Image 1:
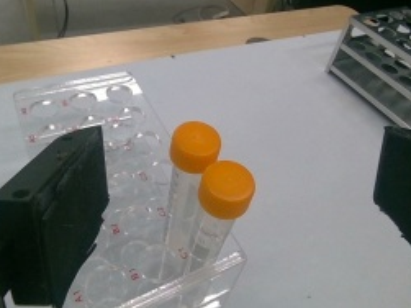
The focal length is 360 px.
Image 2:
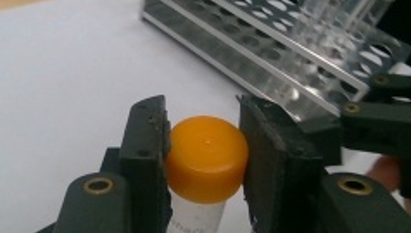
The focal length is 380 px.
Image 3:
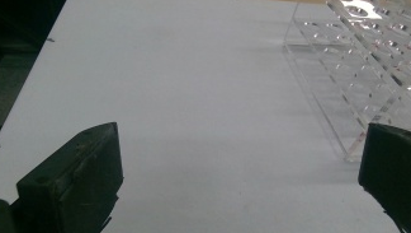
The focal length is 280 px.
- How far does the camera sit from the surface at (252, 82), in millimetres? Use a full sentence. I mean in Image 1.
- The distance from the camera to the surface at (252, 82) comes out to 391 mm.
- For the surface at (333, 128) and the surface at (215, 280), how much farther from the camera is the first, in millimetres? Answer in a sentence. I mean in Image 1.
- Subtracting the depth of the surface at (215, 280) from that of the surface at (333, 128) gives 188 mm.
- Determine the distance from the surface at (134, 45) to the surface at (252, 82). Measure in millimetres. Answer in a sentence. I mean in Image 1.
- The direct distance between the surface at (134, 45) and the surface at (252, 82) works out to 163 mm.
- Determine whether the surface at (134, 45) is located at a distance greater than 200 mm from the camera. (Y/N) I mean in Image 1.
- Y
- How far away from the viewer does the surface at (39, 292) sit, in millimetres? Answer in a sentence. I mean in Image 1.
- Relative to the camera, the surface at (39, 292) sits at a depth of 69 mm.
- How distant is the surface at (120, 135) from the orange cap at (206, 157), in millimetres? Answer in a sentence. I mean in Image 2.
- The estimated distance from the surface at (120, 135) to the orange cap at (206, 157) is 211 mm.
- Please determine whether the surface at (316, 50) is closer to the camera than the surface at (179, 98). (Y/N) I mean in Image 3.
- N
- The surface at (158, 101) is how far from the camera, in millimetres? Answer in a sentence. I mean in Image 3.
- Looking through the camera, the surface at (158, 101) is about 218 mm away.
